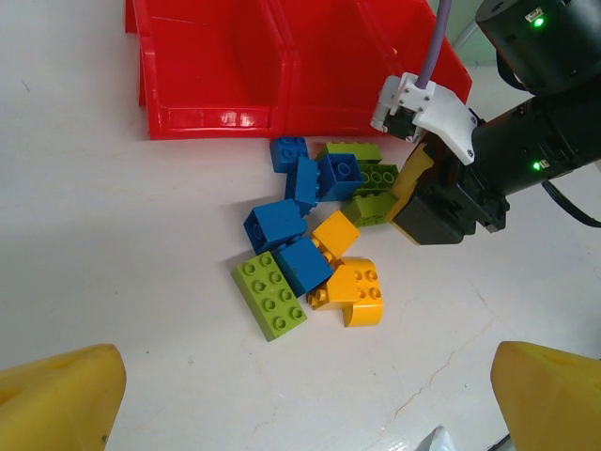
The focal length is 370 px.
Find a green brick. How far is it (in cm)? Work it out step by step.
Pixel: (264, 287)
Edge pixels: (249, 260), (288, 331)
Size in the image = sqrt((288 - 249)^2 + (331 - 260)^2) = 81 px
True size ≈ 6.1 cm
Distance = focal length * true size / size in the image = 370 * 6.1 / 81 = 27.9 cm
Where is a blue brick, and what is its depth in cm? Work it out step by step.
Pixel: (272, 225)
Edge pixels: (248, 236), (298, 211)
Size in the image = sqrt((298 - 248)^2 + (236 - 211)^2) = 56 px
True size ≈ 4.8 cm
Distance = focal length * true size / size in the image = 370 * 4.8 / 56 = 31.7 cm
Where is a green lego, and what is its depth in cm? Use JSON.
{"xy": [366, 152], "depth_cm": 37.9}
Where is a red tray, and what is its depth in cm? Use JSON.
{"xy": [232, 68], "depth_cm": 38.6}
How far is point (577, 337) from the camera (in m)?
0.44
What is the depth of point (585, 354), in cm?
43.1
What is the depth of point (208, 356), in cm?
26.9
